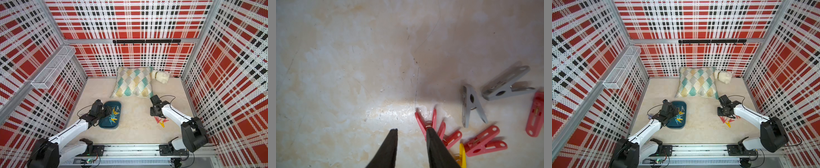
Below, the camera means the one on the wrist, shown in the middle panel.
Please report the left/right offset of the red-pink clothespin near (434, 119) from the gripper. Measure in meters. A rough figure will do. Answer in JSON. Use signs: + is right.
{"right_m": 0.03}
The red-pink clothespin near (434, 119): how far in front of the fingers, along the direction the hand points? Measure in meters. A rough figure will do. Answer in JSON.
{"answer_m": 0.04}
